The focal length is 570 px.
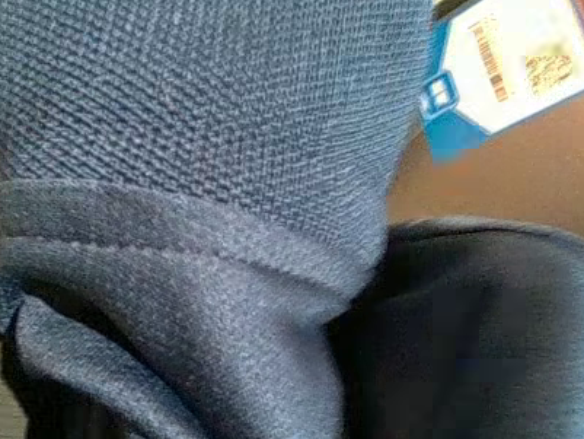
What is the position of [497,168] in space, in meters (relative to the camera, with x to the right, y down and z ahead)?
(0.086, -0.021, 0.253)

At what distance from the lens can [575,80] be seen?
23.6cm

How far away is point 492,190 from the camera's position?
25.4 centimetres

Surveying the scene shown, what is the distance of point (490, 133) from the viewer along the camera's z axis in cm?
25.5

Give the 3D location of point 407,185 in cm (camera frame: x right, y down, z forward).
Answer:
(5.4, -1.5, 27.8)

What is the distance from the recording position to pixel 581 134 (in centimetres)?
23.4

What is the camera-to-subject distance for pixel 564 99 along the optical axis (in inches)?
9.37

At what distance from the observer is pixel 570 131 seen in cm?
23.6

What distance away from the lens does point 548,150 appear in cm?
24.1

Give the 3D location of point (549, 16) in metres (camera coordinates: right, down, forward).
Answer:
(0.102, -0.080, 0.244)

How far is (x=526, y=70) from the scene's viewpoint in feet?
0.81

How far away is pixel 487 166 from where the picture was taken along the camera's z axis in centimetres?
25.5
